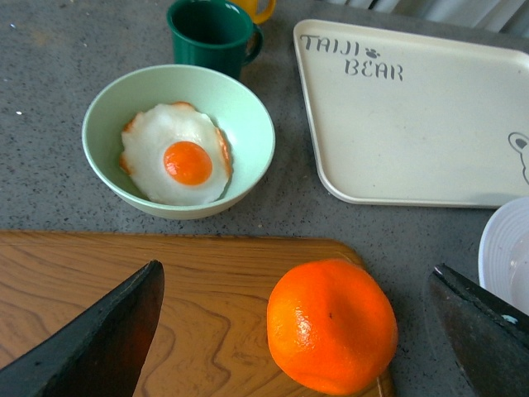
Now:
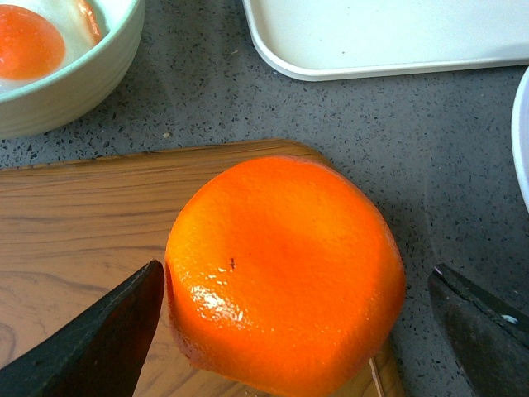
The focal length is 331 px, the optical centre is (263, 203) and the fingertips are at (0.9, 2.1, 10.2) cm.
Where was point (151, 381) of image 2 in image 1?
[248, 378]
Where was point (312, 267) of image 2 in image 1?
[362, 325]
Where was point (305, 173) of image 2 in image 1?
[359, 274]
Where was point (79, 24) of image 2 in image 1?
[218, 151]
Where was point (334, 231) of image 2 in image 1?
[372, 309]
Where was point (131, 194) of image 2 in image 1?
[242, 262]
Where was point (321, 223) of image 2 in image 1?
[367, 303]
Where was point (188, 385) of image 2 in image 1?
[269, 384]
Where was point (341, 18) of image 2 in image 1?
[374, 163]
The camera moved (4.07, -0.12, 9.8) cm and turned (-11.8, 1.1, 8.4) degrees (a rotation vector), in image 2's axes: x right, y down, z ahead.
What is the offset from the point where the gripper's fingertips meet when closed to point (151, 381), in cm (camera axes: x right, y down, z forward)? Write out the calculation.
In image 1: (248, 378)
Lens distortion: small
With the camera's turn undone = (248, 378) rotated by (11.8, -1.1, -8.4) degrees = (262, 299)
Parallax in x = 262 - 151 = 111 px
Pixels from centre = 262 - 263 = -1 px
Depth = (focal length × move right - pixels from centre × move ahead) / parallax = (331 × 4.07 - (-1) × 9.8) / 111 = (1347.17 - (-9.8)) / 111 = 1356.97 / 111 = 12.2 cm
Right of the camera = (x - centre x) × depth / focal length = (151 - 263) × 12.2 / 331 = -4.1 cm
Down from the camera = (y - centre y) × depth / focal length = (381 - 203) × 12.2 / 331 = 6.6 cm
From the fingertips = (right, down, depth) - fingertips = (-4.1, 6.6, 12.2) - (0.9, 2.1, 10.2) = (-5.0, 4.5, 2.0) cm
Between the fingers? no
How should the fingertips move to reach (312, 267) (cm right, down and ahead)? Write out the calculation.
In image 1: (362, 325)
Lens distortion: small
With the camera's turn undone = (362, 325) rotated by (11.8, -1.1, -8.4) degrees = (362, 238)
Parallax in x = 362 - 312 = 50 px
Pixels from centre = 362 - 263 = 99 px
Depth = (focal length × move right - pixels from centre × move ahead) / parallax = (331 × 4.07 - 99 × 9.8) / 50 = (1347.17 - 970.2) / 50 = 376.97 / 50 = 7.5 cm
Right of the camera = (x - centre x) × depth / focal length = (312 - 263) × 7.5 / 331 = 1.1 cm
Down from the camera = (y - centre y) × depth / focal length = (267 - 203) × 7.5 / 331 = 1.5 cm
From the fingertips = (right, down, depth) - fingertips = (1.1, 1.5, 7.5) - (0.9, 2.1, 10.2) = (0.2, -0.6, -2.7) cm
Between the fingers? no
